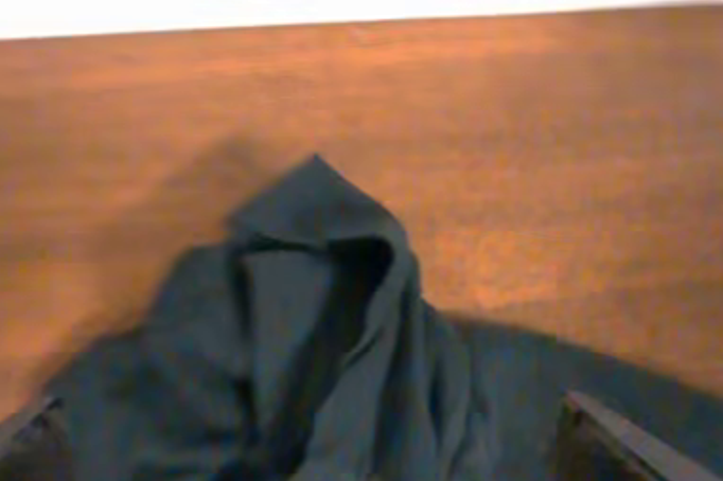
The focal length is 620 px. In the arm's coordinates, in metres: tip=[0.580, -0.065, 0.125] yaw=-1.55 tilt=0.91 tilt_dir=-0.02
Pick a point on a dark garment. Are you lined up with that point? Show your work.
Dark garment: pixel (303, 417)
Spot straight below the gripper: (289, 470)
Offset right in the picture ≈ 0.004 m
Offset up in the picture ≈ 0.017 m
Picture right, in the arm's axes = (cos(yaw), sin(yaw)) = (cos(-1.55), sin(-1.55)) = (0.021, -1.000)
Picture up, in the arm's axes = (-sin(yaw), cos(yaw)) = (1.000, 0.021)
Move = offset right · picture right + offset up · picture up = 0.004 · (0.021, -1.000) + 0.017 · (1.000, 0.021) = (0.017, -0.004) m
New position = tip + move = (0.580, -0.065) + (0.017, -0.004) = (0.597, -0.069) m
Length of the move = √(0.017² + (-0.004)²) = 0.017 m
Lined up (within 0.02 m)? 0.017 < 0.02, so yes
